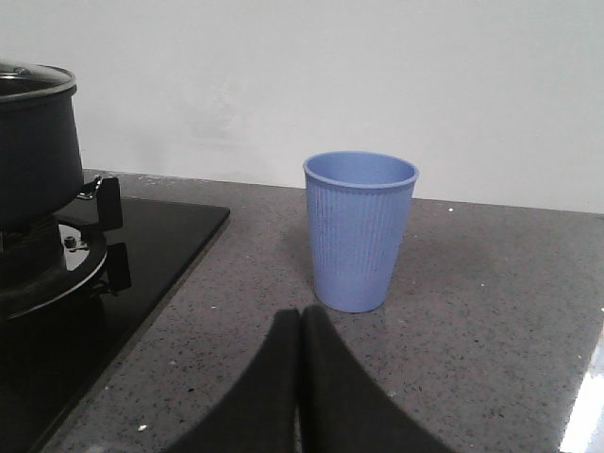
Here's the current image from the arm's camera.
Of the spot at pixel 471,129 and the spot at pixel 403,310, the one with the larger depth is the spot at pixel 471,129.
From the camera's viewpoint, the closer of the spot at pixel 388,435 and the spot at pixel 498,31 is the spot at pixel 388,435.
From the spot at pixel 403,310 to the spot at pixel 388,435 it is three hundred two millimetres.
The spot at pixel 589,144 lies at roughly five hundred twenty-six millimetres from the camera.
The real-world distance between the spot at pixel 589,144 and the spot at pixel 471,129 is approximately one hundred thirty millimetres.
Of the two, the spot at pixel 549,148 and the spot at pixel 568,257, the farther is the spot at pixel 549,148.
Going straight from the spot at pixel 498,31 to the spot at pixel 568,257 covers two hundred forty-one millimetres.
